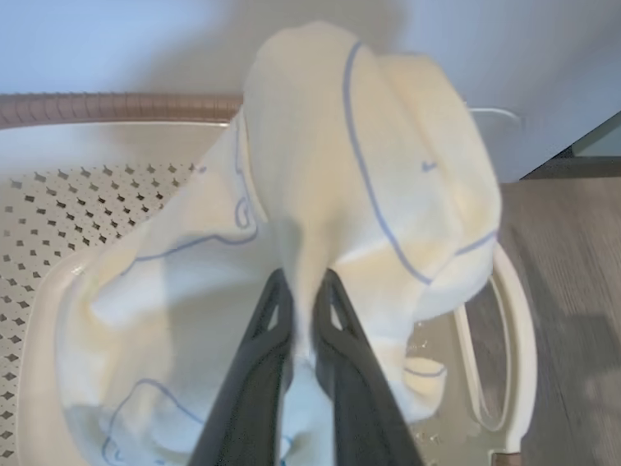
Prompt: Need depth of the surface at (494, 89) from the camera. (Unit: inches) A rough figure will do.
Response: Relative to the camera, the surface at (494, 89) sits at a depth of 9in.

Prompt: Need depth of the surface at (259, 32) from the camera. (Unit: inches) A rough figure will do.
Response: Relative to the camera, the surface at (259, 32) sits at a depth of 7in.

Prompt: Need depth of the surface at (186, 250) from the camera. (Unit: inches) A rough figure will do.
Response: Relative to the camera, the surface at (186, 250) sits at a depth of 4in.

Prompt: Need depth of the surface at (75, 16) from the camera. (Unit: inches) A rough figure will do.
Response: Relative to the camera, the surface at (75, 16) sits at a depth of 6in.

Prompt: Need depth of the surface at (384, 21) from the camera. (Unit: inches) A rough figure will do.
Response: Relative to the camera, the surface at (384, 21) sits at a depth of 7in.

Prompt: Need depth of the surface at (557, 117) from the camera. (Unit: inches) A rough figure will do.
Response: Relative to the camera, the surface at (557, 117) sits at a depth of 10in.

